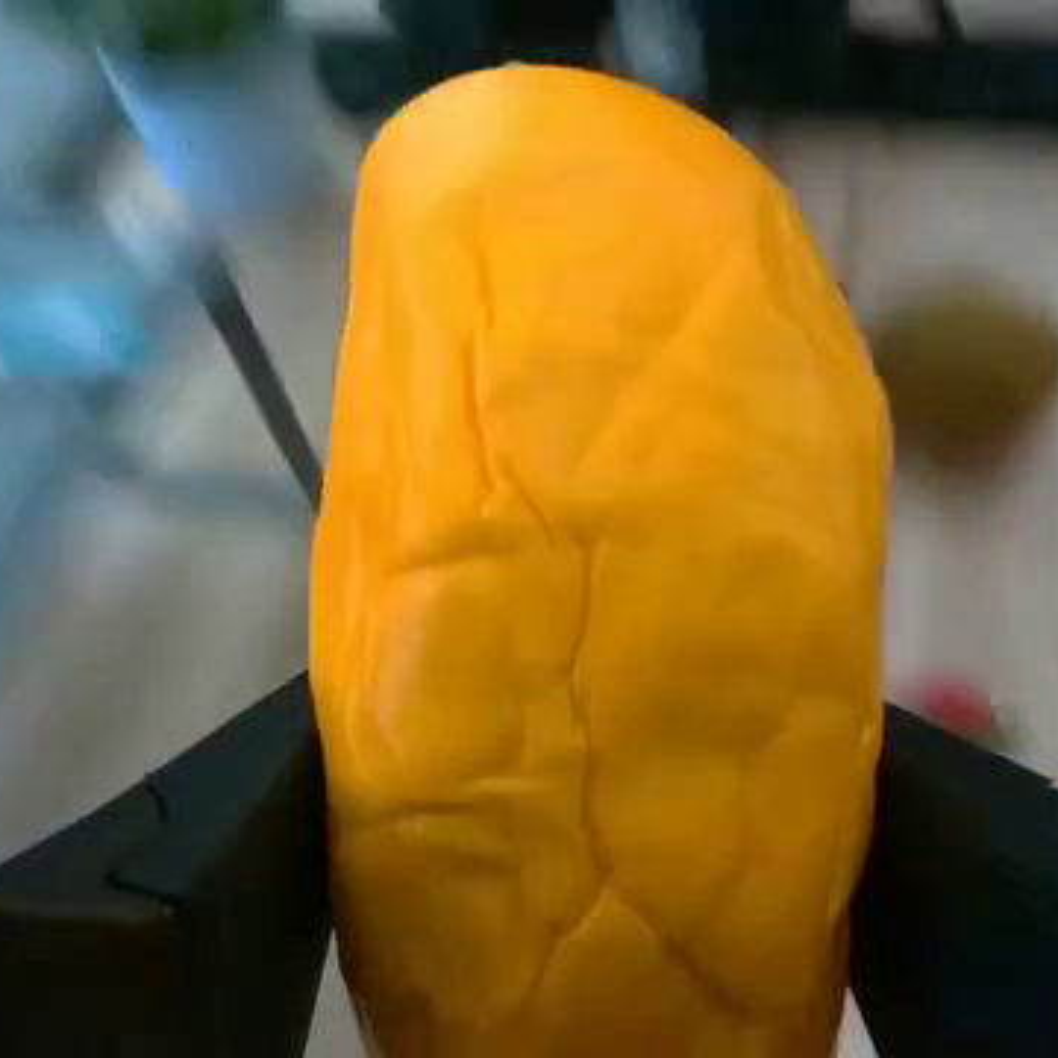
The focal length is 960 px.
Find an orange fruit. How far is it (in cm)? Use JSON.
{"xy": [595, 559], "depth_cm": 7.3}
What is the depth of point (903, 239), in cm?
42.9
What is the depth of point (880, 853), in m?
0.082
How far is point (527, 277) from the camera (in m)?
0.077
